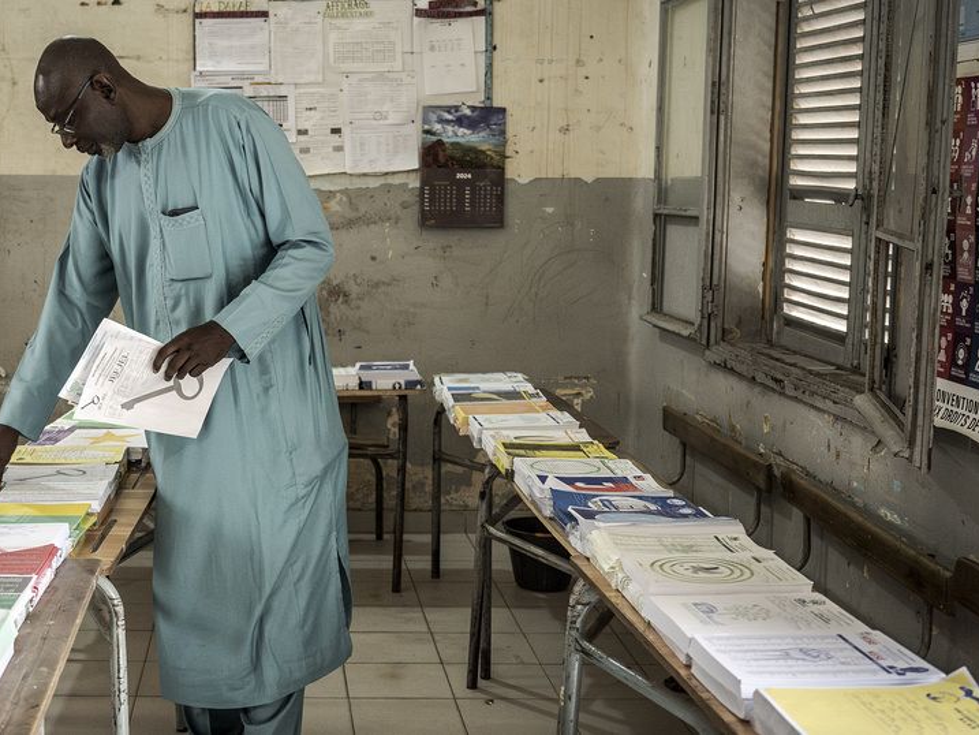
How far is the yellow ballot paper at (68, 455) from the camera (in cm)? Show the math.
Endpoints: (13, 454), (126, 454)
True size ≈ 28.6 cm
Size in the image = 126 − 13 = 113 px
Focal length ≈ 1240 px
Distance = focal length × true size ÷ size in the image = 1240 × 28.6 ÷ 113 = 313.8 cm
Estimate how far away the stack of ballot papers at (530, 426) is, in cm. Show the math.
Endpoints: (469, 435), (579, 423)
True size ≈ 33.2 cm
Size in the image = √((579 − 469)² + (435 − 423)²) = 111 px
Distance = focal length × true size ÷ size in the image = 1240 × 33.2 ÷ 111 = 370.9 cm
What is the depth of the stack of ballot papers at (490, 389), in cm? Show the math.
Endpoints: (432, 392), (532, 384)
True size ≈ 36.2 cm
Size in the image = √((532 − 432)² + (392 − 384)²) = 100 px
Distance = focal length × true size ÷ size in the image = 1240 × 36.2 ÷ 100 = 448.9 cm
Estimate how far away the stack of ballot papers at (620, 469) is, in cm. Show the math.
Endpoints: (512, 477), (654, 478)
True size ≈ 34.5 cm
Size in the image = √((654 − 512)² + (478 − 477)²) = 142 px
Distance = focal length × true size ÷ size in the image = 1240 × 34.5 ÷ 142 = 301.3 cm
